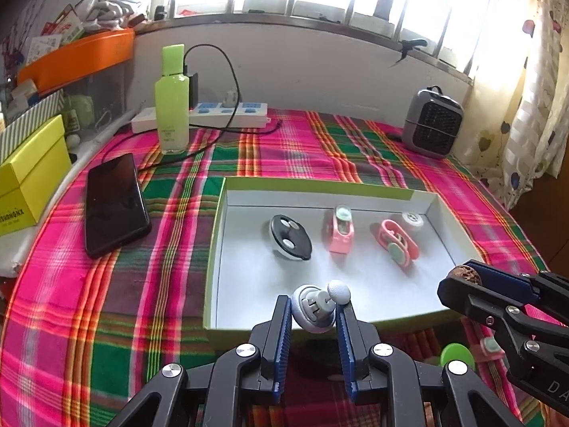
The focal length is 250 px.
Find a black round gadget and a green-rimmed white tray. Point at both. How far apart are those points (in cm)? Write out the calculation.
Black round gadget: at (291, 238), depth ≈ 19.7 cm
Green-rimmed white tray: at (313, 185), depth ≈ 23.5 cm
Offset in the image plane ≈ 5.4 cm
Depth offset = 23.5 - 19.7 = 3.8 cm
Straight-line distance = √(offset in the image plane² + depth offset²) = √(5.4² + 3.8²) = 6.6 cm
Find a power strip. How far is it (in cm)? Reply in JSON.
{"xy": [229, 112], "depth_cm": 36.1}
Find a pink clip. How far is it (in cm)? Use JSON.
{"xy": [340, 230], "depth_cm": 21.7}
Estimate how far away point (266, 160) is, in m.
0.31
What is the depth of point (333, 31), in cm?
42.3
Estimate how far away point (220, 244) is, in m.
0.19
